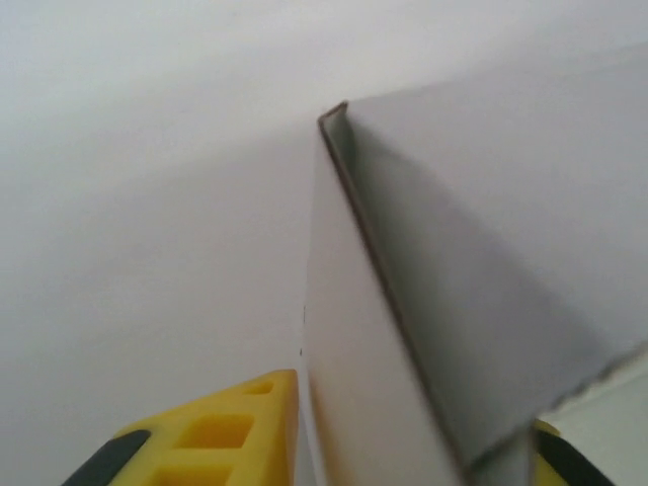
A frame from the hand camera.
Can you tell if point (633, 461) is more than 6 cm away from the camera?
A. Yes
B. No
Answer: A. Yes
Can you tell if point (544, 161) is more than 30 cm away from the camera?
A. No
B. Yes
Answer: A. No
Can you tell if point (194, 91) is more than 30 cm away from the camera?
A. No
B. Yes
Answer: A. No
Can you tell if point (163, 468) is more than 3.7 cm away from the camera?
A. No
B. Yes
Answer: B. Yes
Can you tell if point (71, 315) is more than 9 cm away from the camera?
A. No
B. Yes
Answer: B. Yes
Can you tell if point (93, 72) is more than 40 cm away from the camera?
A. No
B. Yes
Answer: A. No
